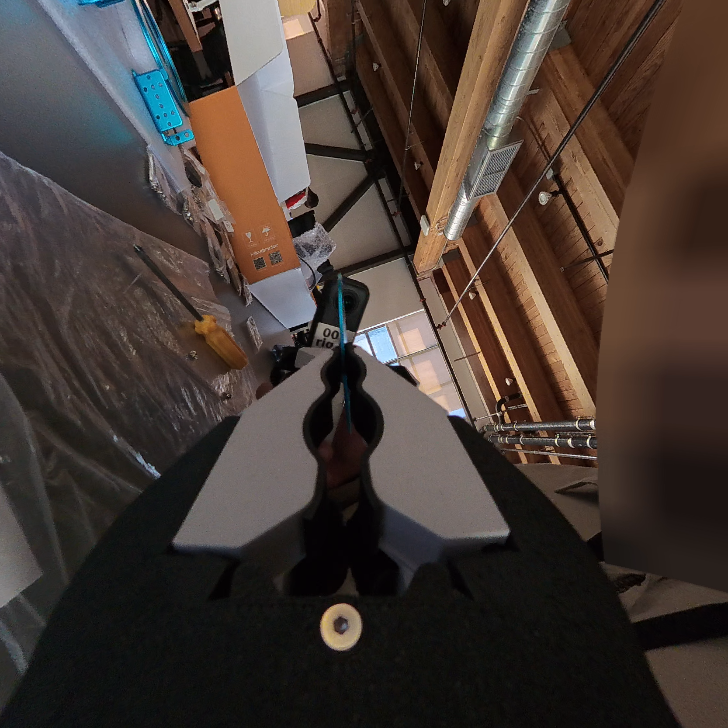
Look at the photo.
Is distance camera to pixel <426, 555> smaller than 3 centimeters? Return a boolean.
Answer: false
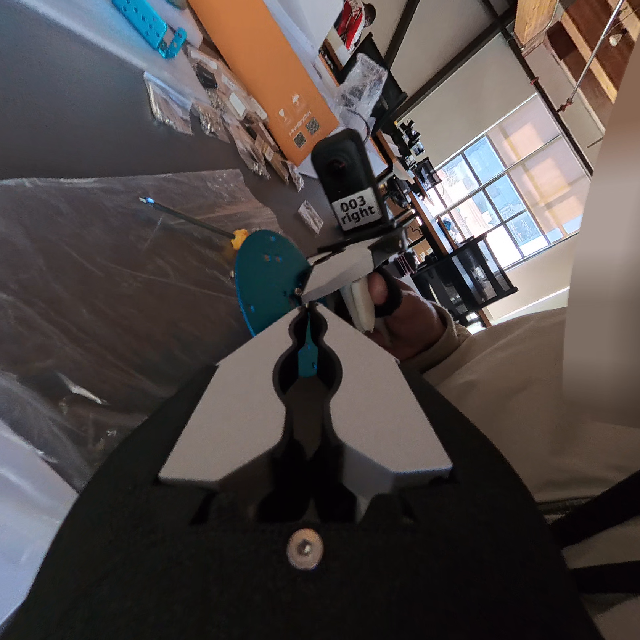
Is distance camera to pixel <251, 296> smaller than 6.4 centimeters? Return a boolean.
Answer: false
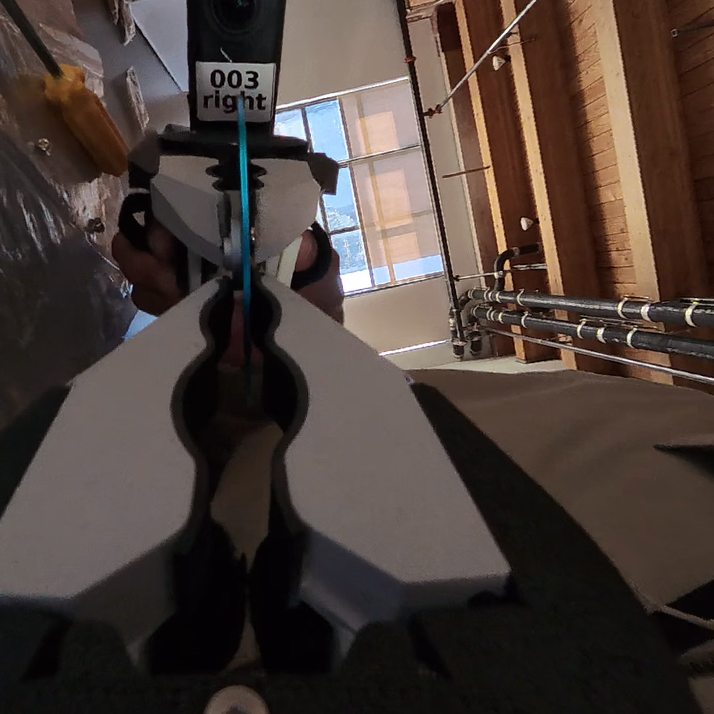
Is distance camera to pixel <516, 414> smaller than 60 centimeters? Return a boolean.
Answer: true
